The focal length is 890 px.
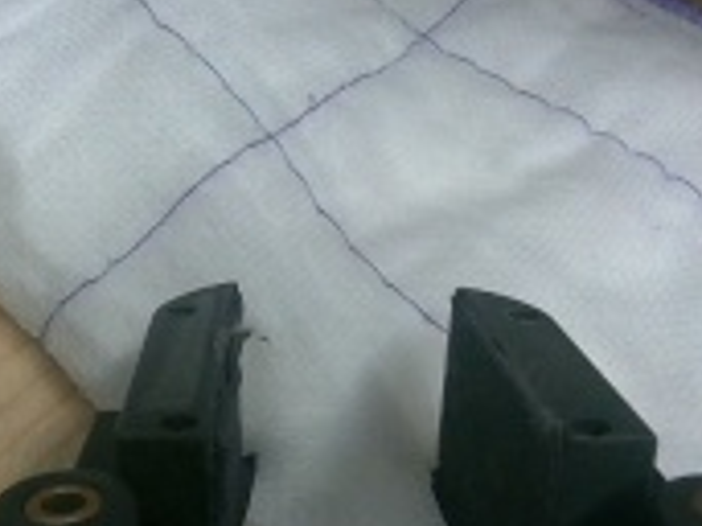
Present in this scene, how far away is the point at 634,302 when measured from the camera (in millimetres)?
121

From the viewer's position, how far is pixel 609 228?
133 millimetres

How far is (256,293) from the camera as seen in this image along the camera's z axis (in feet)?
0.346

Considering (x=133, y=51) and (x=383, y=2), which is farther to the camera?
(x=383, y=2)

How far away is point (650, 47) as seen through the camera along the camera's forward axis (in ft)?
0.543

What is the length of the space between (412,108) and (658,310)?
0.167 ft

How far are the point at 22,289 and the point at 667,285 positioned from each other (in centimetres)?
8.8

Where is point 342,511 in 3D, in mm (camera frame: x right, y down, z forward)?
(-1, 26, 91)

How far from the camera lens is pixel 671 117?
155 millimetres

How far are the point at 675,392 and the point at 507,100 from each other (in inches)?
2.39

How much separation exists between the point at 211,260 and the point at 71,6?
0.055 metres

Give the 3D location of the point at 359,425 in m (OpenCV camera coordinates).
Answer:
(0.001, 0.018, 0.097)

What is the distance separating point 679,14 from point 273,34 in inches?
3.11

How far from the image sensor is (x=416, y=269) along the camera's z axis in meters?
0.116

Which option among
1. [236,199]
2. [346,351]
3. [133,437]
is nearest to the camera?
[133,437]

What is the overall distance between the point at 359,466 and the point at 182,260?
3.6cm

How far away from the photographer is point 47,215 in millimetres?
119

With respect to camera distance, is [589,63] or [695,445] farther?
[589,63]

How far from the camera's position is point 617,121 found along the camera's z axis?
154mm

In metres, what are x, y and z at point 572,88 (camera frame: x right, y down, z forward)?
(0.037, -0.029, 0.157)

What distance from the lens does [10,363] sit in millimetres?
112

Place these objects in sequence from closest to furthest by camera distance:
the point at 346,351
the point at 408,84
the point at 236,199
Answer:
1. the point at 346,351
2. the point at 236,199
3. the point at 408,84

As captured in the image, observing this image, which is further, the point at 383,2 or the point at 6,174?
the point at 383,2
